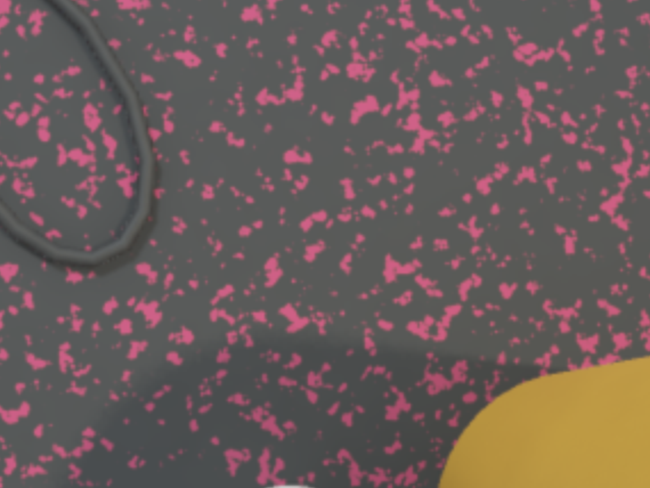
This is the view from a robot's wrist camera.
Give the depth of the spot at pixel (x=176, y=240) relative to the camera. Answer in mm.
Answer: 238 mm.
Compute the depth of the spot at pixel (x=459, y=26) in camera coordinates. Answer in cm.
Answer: 25.4 cm.
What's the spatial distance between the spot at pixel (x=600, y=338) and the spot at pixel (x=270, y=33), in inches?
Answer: 3.6 in.
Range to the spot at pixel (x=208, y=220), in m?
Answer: 0.240 m.
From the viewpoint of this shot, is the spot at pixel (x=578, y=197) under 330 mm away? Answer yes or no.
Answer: Yes.
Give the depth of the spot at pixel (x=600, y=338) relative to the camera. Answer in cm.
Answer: 25.6 cm.
